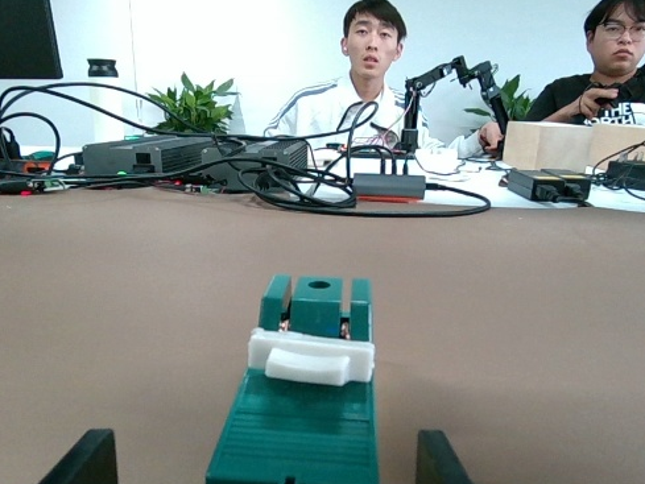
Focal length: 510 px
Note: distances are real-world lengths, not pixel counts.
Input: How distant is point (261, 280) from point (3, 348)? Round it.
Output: About 16 centimeters apart.
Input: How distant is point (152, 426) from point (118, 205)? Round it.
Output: About 46 centimeters apart.
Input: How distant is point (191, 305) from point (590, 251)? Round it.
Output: About 34 centimeters apart.
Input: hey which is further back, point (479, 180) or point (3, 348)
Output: It's point (479, 180).
